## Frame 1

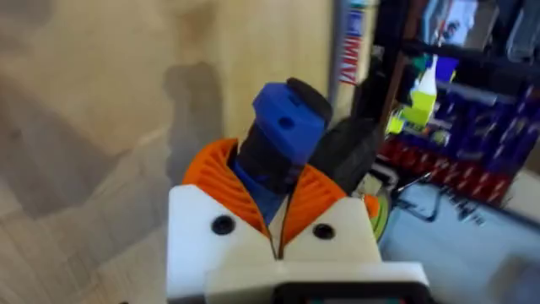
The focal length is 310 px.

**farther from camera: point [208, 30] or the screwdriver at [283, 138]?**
point [208, 30]

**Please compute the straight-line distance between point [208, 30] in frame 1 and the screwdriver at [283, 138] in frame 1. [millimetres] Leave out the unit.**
106

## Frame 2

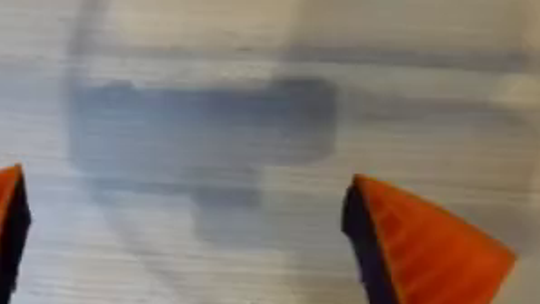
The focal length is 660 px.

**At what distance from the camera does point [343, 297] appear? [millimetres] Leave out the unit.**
309

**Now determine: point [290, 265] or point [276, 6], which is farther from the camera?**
point [290, 265]

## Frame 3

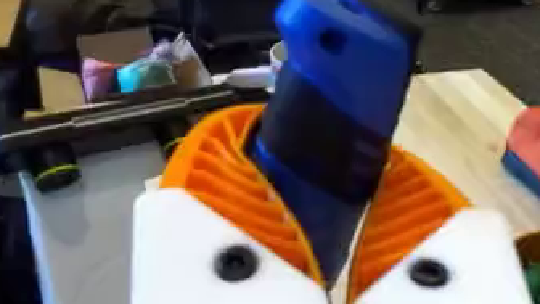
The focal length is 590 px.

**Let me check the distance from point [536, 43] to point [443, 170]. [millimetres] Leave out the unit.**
3098

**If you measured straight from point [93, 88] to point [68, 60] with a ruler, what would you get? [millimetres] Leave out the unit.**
738

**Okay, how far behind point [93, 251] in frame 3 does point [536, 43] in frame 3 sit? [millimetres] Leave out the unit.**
3158

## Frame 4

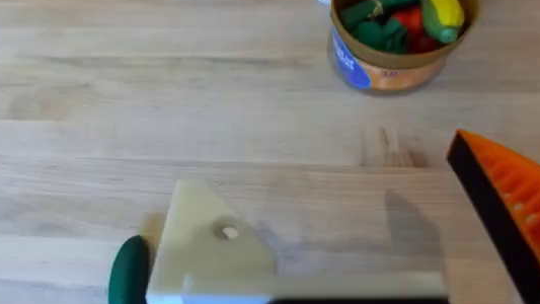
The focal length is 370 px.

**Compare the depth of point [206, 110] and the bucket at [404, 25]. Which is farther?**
point [206, 110]

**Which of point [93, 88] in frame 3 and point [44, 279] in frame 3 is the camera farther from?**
point [93, 88] in frame 3

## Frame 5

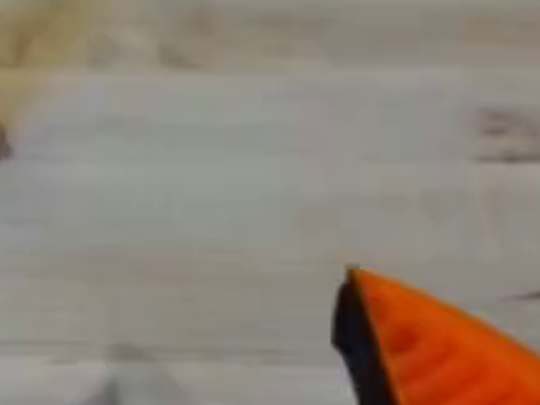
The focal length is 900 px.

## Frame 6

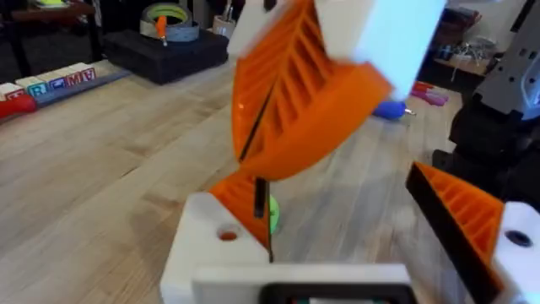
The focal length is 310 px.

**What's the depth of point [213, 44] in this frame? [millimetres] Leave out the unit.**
697

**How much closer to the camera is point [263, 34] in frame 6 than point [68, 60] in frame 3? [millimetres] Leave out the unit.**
1587

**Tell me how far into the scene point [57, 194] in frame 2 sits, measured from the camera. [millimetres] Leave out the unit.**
289

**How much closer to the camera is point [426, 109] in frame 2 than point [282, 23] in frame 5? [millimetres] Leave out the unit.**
155

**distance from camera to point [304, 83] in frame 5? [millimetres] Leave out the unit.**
421

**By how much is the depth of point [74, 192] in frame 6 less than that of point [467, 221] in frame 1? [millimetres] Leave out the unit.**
2485

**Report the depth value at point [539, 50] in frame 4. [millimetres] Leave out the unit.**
463

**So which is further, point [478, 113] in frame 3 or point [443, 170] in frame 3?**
point [478, 113] in frame 3

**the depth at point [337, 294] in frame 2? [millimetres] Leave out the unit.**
308

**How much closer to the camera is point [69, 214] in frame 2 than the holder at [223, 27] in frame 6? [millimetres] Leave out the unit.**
530

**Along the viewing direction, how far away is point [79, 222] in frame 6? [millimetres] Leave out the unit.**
331

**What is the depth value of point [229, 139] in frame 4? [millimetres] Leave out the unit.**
451

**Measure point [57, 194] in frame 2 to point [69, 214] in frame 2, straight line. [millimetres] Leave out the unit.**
11

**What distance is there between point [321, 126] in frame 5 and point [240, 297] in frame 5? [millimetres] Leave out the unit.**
87

